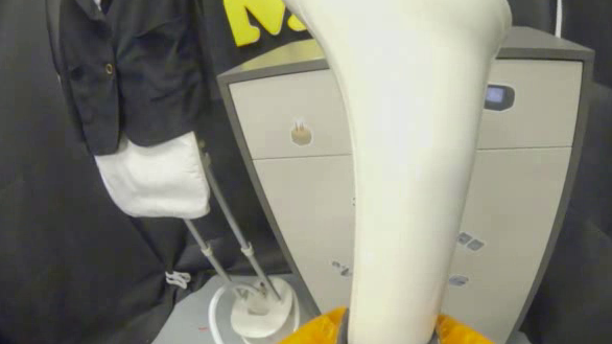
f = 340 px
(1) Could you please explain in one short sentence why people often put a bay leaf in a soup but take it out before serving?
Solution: It adds flavor while cooking, but it stays tough and unpleasant to chew.
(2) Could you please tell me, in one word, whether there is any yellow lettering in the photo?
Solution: Yes
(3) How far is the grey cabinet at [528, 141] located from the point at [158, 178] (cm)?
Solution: 67.8
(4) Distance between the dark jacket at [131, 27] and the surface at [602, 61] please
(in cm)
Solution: 102.9
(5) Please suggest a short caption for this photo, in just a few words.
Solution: Dark jacket hanging beside a cabinet
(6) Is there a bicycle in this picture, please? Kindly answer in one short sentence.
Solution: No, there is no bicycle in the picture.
